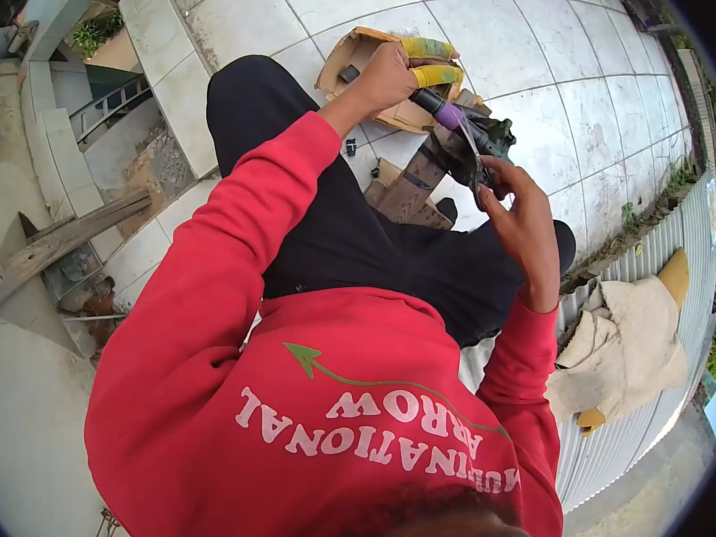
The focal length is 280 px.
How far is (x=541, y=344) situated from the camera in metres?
0.287

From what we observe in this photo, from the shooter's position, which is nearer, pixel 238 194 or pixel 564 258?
pixel 238 194

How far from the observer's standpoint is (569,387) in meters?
0.866

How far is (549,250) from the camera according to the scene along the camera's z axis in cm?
26.0

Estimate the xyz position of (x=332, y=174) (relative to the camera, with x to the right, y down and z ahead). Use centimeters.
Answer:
(-3.7, -14.2, 39.5)

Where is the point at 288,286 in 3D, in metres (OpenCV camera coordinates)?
(-0.107, 0.028, 0.412)

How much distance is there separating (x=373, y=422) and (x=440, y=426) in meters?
0.065

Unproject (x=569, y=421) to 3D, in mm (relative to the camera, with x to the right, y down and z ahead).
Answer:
(1173, 820, 979)

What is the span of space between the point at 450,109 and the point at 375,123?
48.7cm

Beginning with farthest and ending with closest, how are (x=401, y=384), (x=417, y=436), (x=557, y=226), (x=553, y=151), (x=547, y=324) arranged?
(x=553, y=151) > (x=557, y=226) > (x=547, y=324) > (x=401, y=384) > (x=417, y=436)

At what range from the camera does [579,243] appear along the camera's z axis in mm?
950

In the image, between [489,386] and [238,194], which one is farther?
[489,386]

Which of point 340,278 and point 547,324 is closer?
point 547,324

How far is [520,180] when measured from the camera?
0.272 meters

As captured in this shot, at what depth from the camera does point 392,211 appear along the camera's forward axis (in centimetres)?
52.1

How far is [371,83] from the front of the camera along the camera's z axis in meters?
0.279

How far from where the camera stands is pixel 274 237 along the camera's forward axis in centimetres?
33.8

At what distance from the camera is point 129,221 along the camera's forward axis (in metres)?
0.942

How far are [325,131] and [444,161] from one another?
9.99 inches

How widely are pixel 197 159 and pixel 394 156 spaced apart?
0.626 m

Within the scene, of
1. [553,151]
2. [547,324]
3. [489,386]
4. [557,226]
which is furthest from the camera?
[553,151]

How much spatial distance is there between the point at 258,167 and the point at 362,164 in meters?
0.541

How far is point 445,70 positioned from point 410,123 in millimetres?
505
